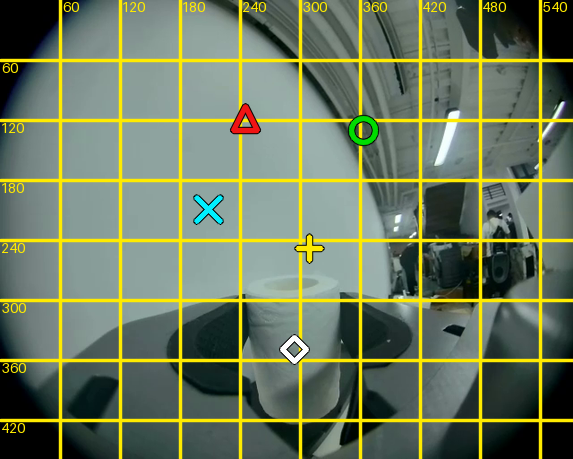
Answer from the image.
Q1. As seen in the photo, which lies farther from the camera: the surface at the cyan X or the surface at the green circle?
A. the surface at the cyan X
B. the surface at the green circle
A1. B

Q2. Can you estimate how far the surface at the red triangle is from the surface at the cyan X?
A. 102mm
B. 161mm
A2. B

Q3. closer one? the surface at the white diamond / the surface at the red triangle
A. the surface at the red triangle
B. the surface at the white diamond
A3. B

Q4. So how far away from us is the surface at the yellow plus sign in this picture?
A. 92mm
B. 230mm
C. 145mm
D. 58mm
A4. B

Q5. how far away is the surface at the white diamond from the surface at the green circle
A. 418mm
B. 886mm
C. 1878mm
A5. C

